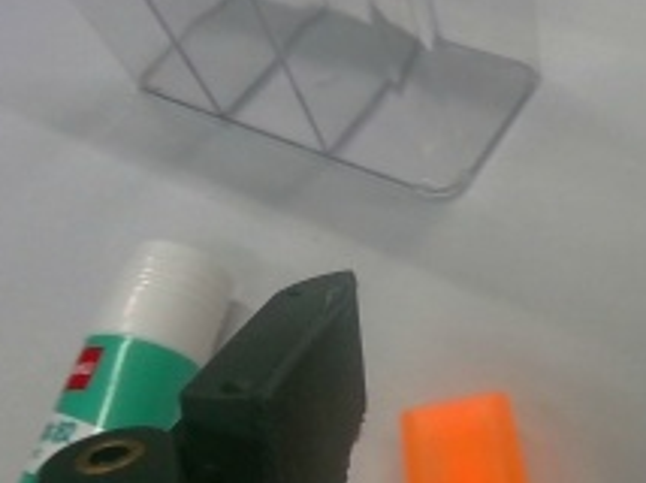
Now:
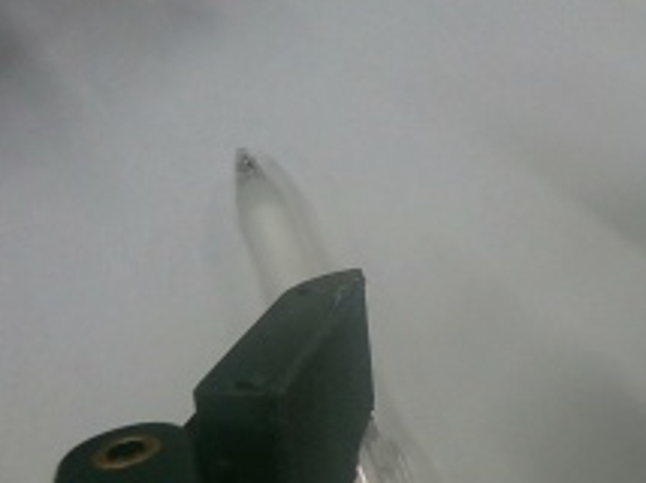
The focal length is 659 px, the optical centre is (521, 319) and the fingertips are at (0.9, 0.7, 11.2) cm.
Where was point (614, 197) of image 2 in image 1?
[59, 111]
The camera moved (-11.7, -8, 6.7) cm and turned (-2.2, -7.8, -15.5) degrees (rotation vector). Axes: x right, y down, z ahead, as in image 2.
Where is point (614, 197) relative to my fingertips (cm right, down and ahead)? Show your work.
In image 1: (59, 111)
Lens distortion: small
Corrected for the turn = (59, 111) rotated by (2.2, 7.8, 15.5) degrees = (244, 1)
Shift in x = 244 - 614 = -370 px
Pixels from centre = 244 - 521 = -277 px
Depth = (focal length × move right - pixels from centre × move ahead) / shift = (659 × (-11.7) - (-277) × 6.7) / (-370) = (-7710.3 - (-1855.9)) / (-370) = -5854.4 / (-370) = 15.8 cm
Right of the camera = (x - centre x) × depth / focal length = (614 - 521) × 15.8 / 659 = 2.2 cm
Down from the camera = (y - centre y) × depth / focal length = (197 - 319) × 15.8 / 659 = -2.9 cm
From the fingertips = (right, down, depth) - fingertips = (2.2, -2.9, 15.8) - (0.9, 0.7, 11.2) = (1.3, -3.6, 4.6) cm
Between the fingers? no
